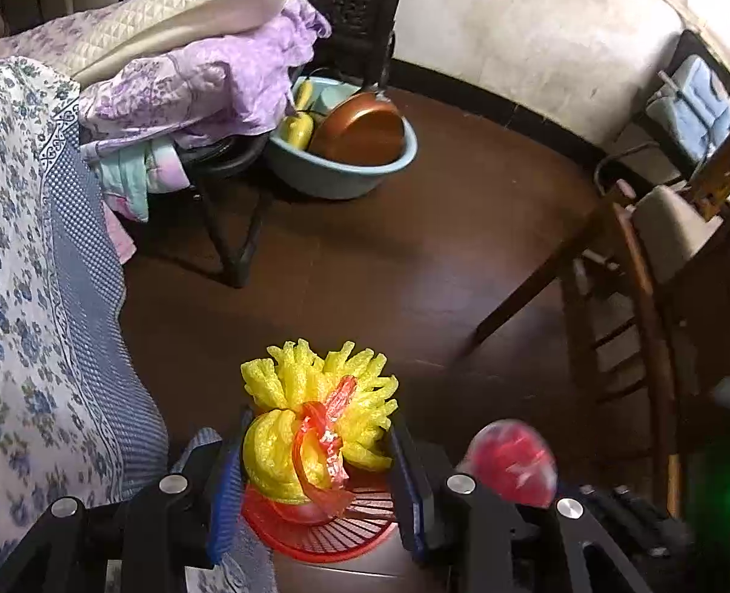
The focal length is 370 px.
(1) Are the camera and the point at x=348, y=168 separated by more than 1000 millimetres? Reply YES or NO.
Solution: NO.
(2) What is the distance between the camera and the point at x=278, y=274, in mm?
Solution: I'd say 717 millimetres.
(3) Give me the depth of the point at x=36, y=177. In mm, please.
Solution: The camera is 233 millimetres from the point at x=36, y=177.
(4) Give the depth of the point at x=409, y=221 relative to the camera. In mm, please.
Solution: That's 887 millimetres.
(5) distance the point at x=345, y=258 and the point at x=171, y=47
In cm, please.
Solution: The distance is about 53.1 centimetres.
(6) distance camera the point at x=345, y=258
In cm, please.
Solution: I'd estimate 78.0 centimetres.
